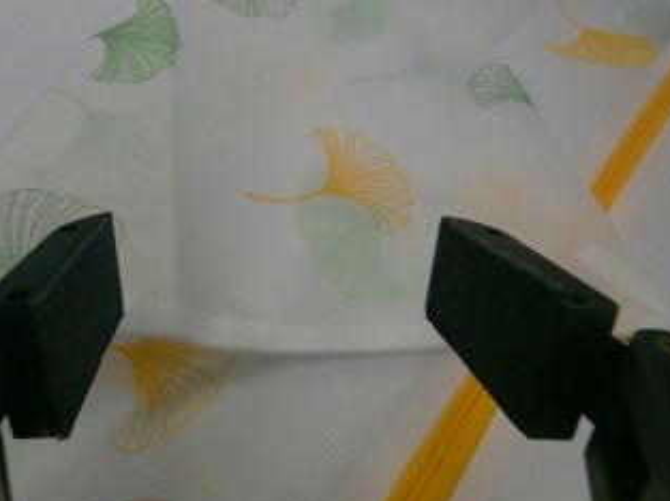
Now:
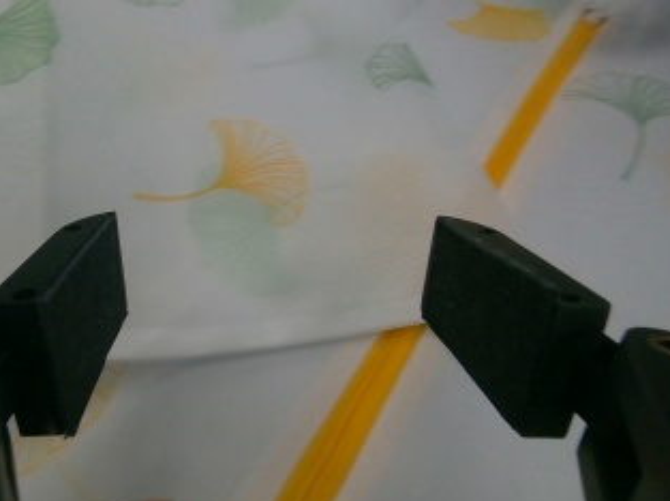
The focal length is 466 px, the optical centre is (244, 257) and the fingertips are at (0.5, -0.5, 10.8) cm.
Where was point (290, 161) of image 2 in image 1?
[392, 172]
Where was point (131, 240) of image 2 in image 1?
[244, 238]
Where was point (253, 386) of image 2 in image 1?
[362, 386]
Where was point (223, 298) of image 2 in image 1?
[332, 299]
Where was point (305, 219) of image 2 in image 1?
[410, 229]
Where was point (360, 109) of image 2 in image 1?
[462, 125]
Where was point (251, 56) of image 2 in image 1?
[354, 69]
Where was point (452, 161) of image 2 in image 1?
[557, 181]
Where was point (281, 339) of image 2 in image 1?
[389, 343]
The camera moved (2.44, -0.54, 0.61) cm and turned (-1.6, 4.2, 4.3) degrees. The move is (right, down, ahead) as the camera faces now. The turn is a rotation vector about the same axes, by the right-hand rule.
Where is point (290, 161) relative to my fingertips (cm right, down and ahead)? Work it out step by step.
In image 1: (392, 172)
Lens distortion: small
Corrected for the turn = (392, 172) rotated by (1.6, -4.2, -4.3) degrees = (349, 151)
Disparity in x = 349 - 290 = 59 px
Pixels from centre = 349 - 244 = 105 px
Depth = (focal length × move right - pixels from centre × move ahead) / disparity = (466 × 2.44 - 105 × 0.61) / 59 = (1137.04 - 64.05) / 59 = 1072.99 / 59 = 18.2 cm
Right of the camera = (x - centre x) × depth / focal length = (290 - 244) × 18.2 / 466 = 1.8 cm
Down from the camera = (y - centre y) × depth / focal length = (161 - 257) × 18.2 / 466 = -3.7 cm
From the fingertips = (right, down, depth) - fingertips = (1.8, -3.7, 18.2) - (0.5, -0.5, 10.8) = (1.3, -3.2, 7.4) cm
Between the fingers? no
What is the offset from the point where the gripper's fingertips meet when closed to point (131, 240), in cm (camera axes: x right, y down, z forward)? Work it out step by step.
In image 1: (244, 238)
Lens distortion: small
Corrected for the turn = (244, 238) rotated by (1.6, -4.2, -4.3) degrees = (208, 226)
Disparity in x = 208 - 131 = 77 px
Pixels from centre = 208 - 244 = -36 px
Depth = (focal length × move right - pixels from centre × move ahead) / disparity = (466 × 2.44 - (-36) × 0.61) / 77 = (1137.04 - (-21.96)) / 77 = 1159 / 77 = 15.1 cm
Right of the camera = (x - centre x) × depth / focal length = (131 - 244) × 15.1 / 466 = -3.7 cm
Down from the camera = (y - centre y) × depth / focal length = (240 - 257) × 15.1 / 466 = -0.6 cm
From the fingertips = (right, down, depth) - fingertips = (-3.7, -0.6, 15.1) - (0.5, -0.5, 10.8) = (-4.2, -0.1, 4.3) cm
Between the fingers? no
